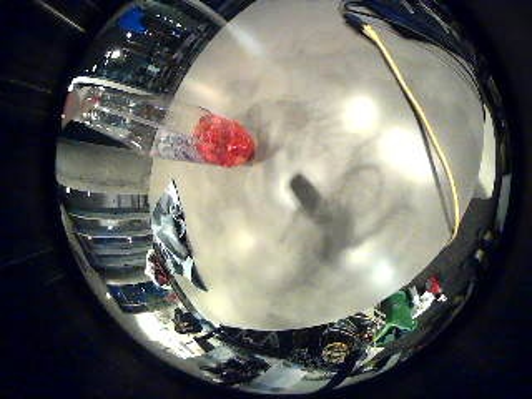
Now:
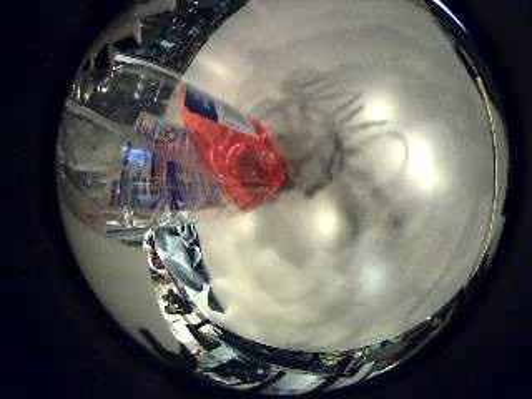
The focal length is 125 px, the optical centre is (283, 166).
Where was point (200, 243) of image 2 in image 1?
[185, 217]
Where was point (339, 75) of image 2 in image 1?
[240, 91]
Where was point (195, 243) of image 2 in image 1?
[181, 217]
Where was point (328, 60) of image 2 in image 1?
[238, 84]
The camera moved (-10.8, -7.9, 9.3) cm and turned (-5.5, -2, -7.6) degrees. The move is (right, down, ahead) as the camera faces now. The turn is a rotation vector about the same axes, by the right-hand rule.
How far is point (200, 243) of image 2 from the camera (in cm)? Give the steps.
Match in image 1: (185, 217)
Lens distortion: too large to triangulate
Depth by eye ≈ 19.6 cm
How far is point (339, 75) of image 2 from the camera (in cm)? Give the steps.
Match in image 1: (240, 91)
Lens distortion: too large to triangulate
Depth by eye ≈ 9.8 cm
